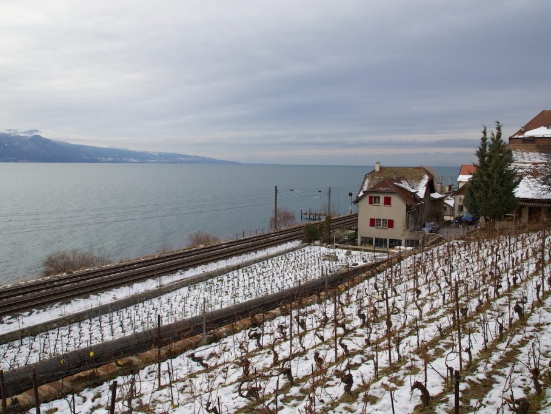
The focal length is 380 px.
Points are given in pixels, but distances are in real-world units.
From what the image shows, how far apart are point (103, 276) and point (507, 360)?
22.0 metres

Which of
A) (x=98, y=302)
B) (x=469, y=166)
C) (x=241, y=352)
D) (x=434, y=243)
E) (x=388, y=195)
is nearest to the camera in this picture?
(x=241, y=352)

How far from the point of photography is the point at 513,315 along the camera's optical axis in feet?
26.1

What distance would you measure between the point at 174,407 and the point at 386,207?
27.6 meters

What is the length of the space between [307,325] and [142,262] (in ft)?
61.5

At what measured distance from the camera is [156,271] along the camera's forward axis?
2312 centimetres

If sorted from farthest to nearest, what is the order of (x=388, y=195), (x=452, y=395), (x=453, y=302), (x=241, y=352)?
(x=388, y=195)
(x=453, y=302)
(x=241, y=352)
(x=452, y=395)

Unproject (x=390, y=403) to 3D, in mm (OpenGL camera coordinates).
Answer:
(1688, -2899, -5506)

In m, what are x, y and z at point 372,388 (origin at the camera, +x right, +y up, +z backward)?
(1.56, -2.92, -6.03)

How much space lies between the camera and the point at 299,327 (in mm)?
9914

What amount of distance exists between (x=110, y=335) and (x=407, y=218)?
24636 millimetres

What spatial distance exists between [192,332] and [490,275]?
29.8 feet

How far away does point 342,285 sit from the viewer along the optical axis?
47.4ft

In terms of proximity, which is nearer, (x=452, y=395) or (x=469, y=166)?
(x=452, y=395)

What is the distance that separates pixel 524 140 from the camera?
184 ft

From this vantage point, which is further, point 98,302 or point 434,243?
point 434,243

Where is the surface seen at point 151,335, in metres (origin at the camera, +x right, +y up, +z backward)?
(-3.49, -3.64, -10.65)

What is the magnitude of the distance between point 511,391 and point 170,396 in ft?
17.7

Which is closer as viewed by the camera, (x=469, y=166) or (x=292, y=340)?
(x=292, y=340)

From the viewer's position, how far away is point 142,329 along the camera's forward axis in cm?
1267

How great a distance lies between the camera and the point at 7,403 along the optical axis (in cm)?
671

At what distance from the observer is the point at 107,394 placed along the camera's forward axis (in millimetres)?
6920

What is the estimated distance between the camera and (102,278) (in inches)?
867
